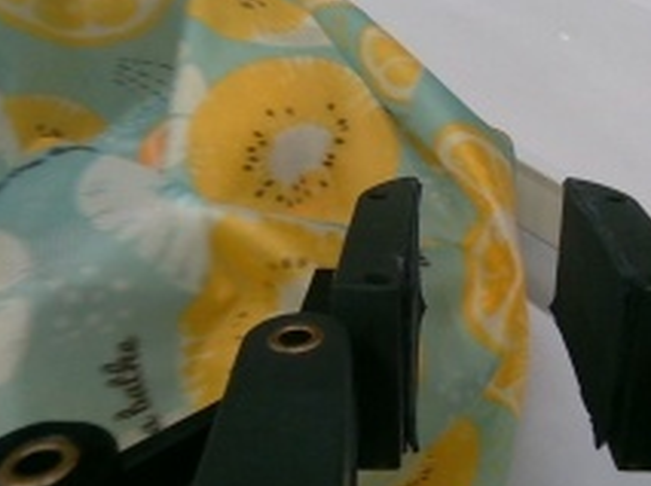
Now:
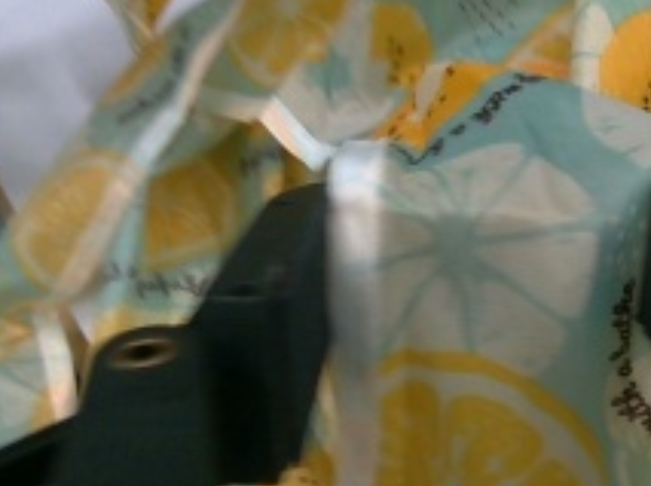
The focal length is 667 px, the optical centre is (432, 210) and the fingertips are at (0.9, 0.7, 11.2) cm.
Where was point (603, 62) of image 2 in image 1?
[194, 121]
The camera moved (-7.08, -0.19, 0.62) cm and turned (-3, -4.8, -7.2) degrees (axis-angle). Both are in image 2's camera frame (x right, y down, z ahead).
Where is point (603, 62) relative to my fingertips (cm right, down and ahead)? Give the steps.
Same point in image 1: (194, 121)
Lens distortion: small
Corrected for the turn = (194, 121) rotated by (3, 4.8, 7.2) degrees = (268, 63)
Shift in x = 268 - 603 = -335 px
Pixels from centre = 268 - 432 = -164 px
Depth = (focal length * move right - pixels from centre * move ahead) / shift = (667 * (-7.08) - (-164) * 0.62) / (-335) = (-4722.36 - (-101.68)) / (-335) = -4620.68 / (-335) = 13.8 cm
Right of the camera = (x - centre x) * depth / focal length = (603 - 432) * 13.8 / 667 = 3.5 cm
Down from the camera = (y - centre y) * depth / focal length = (62 - 210) * 13.8 / 667 = -3.1 cm
Offset = (right, down, depth) - fingertips = (3.5, -3.1, 13.8) - (0.9, 0.7, 11.2) = (2.6, -3.8, 2.6) cm
Would closing now pinch that exact spot? no
